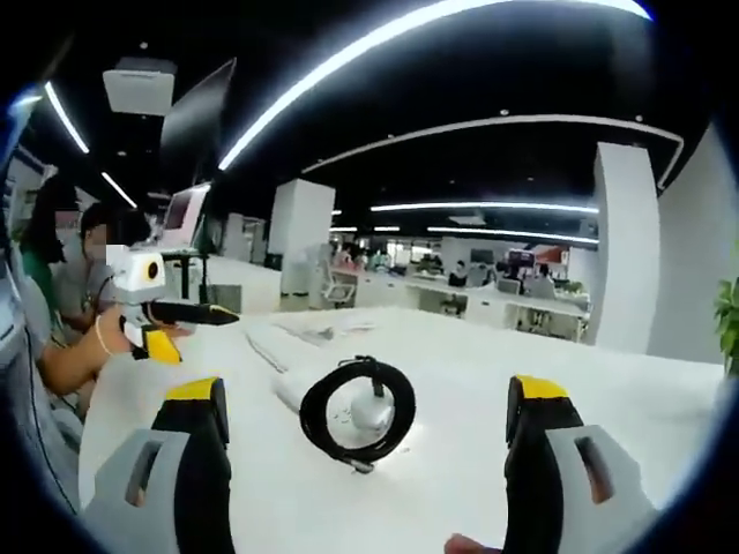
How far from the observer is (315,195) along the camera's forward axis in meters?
4.86

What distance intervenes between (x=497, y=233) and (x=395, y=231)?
7.567 ft

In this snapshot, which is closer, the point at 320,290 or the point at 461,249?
the point at 320,290

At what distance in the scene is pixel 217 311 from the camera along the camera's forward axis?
0.996 feet

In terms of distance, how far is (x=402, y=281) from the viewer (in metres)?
2.98

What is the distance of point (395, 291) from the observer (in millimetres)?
2933

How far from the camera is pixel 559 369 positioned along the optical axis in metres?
0.43

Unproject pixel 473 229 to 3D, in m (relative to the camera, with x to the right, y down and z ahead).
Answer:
(2.298, -1.026, 4.865)

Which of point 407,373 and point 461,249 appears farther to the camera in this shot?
point 461,249

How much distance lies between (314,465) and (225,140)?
4.62 meters

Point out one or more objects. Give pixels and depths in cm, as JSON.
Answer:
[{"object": "white charger", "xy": [366, 413], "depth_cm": 19.2}, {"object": "tabletop", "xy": [462, 462], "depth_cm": 19.5}]

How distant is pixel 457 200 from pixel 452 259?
49.25 inches

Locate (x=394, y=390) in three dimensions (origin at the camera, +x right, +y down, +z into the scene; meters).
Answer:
(0.023, 0.096, 0.190)

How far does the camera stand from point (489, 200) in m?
4.10

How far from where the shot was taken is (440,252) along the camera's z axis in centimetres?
512.1

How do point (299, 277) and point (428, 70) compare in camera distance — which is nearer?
point (428, 70)

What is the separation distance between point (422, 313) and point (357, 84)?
8.372 feet

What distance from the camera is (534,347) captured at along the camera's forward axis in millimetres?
612
